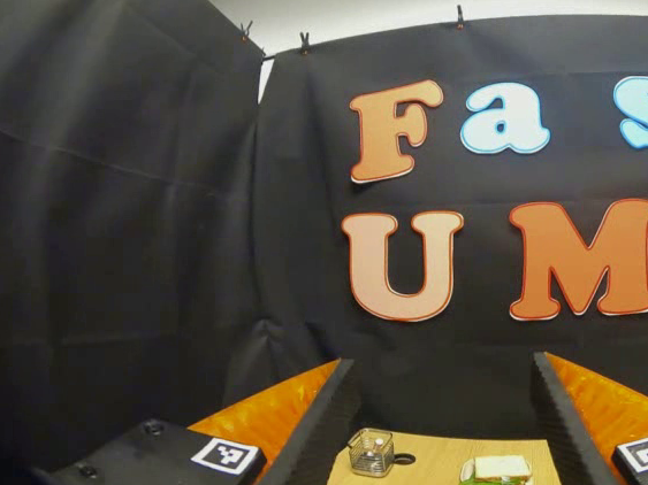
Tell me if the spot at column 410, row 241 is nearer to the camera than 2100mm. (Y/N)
Y
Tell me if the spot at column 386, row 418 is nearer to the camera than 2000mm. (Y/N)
Y
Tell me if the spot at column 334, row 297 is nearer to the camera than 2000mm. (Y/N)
Y
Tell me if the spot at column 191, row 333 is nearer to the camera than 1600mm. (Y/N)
Y
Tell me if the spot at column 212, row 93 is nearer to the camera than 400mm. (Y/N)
N
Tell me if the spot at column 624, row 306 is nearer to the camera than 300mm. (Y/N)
N
